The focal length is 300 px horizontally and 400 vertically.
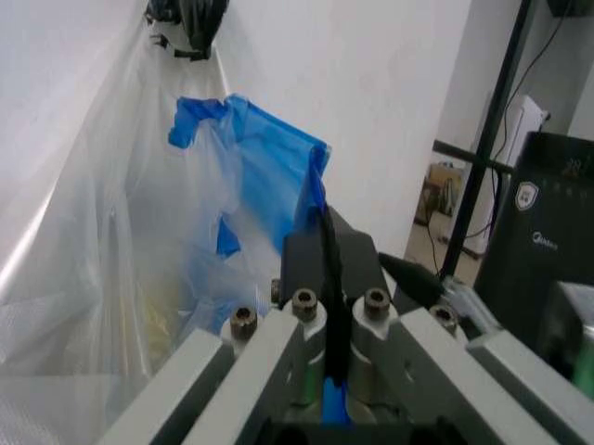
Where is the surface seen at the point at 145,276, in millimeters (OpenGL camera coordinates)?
(-144, -37, -285)

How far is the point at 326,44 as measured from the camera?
36.7 centimetres

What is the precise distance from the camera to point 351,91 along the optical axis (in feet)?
1.36

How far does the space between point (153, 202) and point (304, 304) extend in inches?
9.32

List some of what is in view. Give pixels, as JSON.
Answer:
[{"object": "garbage bag", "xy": [269, 176]}]

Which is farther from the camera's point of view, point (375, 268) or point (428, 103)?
point (428, 103)

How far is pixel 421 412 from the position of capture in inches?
2.74

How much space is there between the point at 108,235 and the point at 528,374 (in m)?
0.29

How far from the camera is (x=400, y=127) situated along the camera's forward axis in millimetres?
511

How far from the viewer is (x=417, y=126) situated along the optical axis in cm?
54.5

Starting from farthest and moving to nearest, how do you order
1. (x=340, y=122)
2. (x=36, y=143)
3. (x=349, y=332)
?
(x=340, y=122)
(x=36, y=143)
(x=349, y=332)

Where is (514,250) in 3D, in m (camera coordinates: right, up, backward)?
(0.434, -0.038, -0.591)

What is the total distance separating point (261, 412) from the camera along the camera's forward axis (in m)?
0.06

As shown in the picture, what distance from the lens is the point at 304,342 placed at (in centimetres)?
8.1

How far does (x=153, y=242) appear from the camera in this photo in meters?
0.28

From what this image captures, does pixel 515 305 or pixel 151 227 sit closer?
pixel 151 227

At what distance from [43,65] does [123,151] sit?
0.07 meters
